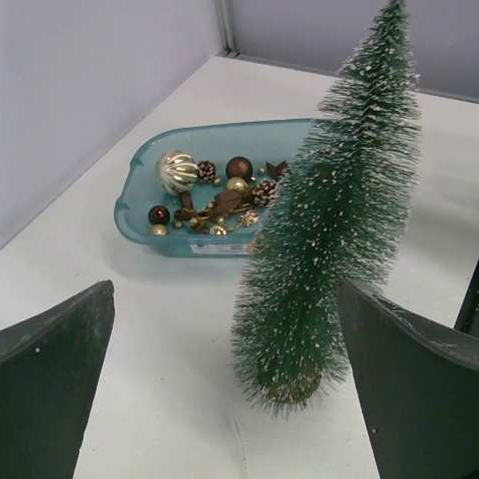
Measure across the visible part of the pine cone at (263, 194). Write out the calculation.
Physical size ≈ 4.7 cm
Opposite edges: (255, 203), (275, 183)
Size in pixels = √((275 − 255)² + (203 − 183)²) = 28 px
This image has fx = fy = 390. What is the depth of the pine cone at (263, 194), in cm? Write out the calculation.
Depth = focal length × physical size ÷ size in pixels = 390 × 4.7 ÷ 28 = 65.5 cm
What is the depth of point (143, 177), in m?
0.667
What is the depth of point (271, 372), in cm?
37.6
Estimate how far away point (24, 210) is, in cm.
73.9
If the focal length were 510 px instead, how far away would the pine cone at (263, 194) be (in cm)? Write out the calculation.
Depth = focal length × physical size ÷ size in pixels = 510 × 4.7 ÷ 28 = 85.6 cm
